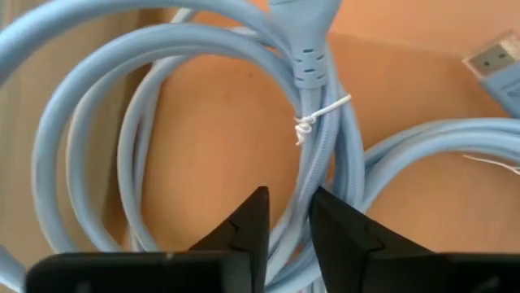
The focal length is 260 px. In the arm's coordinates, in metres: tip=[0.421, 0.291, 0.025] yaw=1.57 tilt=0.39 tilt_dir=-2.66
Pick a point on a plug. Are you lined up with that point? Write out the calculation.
Plug: at (304, 16)
Spot straight below the gripper: (286, 194)
Gap right in the picture ≈ 0.009 m
Gap up in the picture ≈ 0.058 m
Picture right, in the arm's axes = (cos(yaw), sin(yaw)) = (cos(1.57), sin(1.57)) = (0.001, 1.000)
Picture up, in the arm's axes = (-sin(yaw), cos(yaw)) = (-1.000, 0.001)
Move = gap right × picture right + gap up × picture up = 0.009 × (0.001, 1.000) + 0.058 × (-1.000, 0.001) = (-0.058, 0.009) m
New position = tip + move = (0.421, 0.291) + (-0.058, 0.009) = (0.363, 0.300) m
Length of the move = √((-0.058)² + 0.009²) = 0.059 m
Lined up (within 0.02 m)? 0.059 ≥ 0.02, so no
